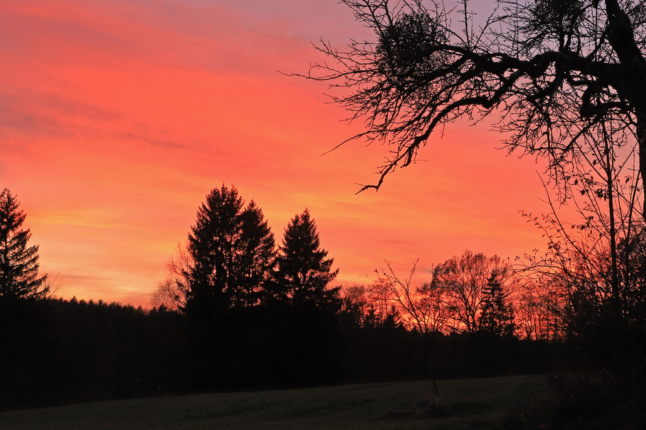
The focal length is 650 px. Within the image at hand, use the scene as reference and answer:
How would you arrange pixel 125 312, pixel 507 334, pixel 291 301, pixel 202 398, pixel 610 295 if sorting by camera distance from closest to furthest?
pixel 610 295, pixel 202 398, pixel 507 334, pixel 291 301, pixel 125 312

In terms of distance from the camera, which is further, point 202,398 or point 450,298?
point 450,298

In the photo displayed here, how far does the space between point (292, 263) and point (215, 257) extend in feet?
18.9

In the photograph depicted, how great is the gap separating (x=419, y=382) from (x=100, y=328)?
1560 inches

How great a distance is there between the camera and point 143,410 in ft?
82.6

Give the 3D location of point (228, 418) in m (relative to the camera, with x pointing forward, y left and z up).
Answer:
(20.49, 2.78, -6.13)

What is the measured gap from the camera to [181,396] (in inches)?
1375

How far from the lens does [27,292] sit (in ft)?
142

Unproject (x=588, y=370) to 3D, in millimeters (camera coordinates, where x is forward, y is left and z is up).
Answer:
(8727, -3630, -2133)

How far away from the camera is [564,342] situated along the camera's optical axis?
8858mm

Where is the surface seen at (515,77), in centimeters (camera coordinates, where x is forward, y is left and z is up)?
(915, -278, 199)

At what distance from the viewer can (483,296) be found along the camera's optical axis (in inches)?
1481

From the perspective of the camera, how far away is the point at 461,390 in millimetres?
17798

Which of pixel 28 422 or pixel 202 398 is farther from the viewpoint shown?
pixel 202 398

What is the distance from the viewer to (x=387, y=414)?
15916 millimetres

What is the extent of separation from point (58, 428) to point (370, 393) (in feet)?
31.2

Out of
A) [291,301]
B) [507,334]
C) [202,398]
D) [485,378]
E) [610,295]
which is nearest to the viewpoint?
[610,295]

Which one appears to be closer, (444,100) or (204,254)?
(444,100)

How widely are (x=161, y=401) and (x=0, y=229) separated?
20.7 metres

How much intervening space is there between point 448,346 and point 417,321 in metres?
16.5

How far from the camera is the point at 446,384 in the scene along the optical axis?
20739 mm

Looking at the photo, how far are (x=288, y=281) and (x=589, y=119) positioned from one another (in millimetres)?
36786

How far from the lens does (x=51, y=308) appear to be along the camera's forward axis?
45.9 m
